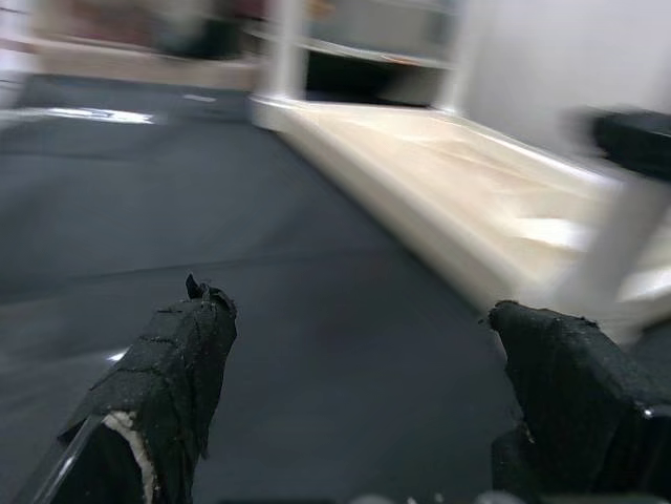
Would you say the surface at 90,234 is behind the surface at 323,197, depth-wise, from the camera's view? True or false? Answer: false
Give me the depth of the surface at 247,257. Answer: approximately 29.3 cm
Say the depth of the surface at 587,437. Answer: approximately 6.9 cm
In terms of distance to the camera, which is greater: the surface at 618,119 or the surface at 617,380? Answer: the surface at 618,119
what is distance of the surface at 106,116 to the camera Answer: approximately 48.6 cm
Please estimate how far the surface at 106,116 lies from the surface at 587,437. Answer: approximately 54.9 cm
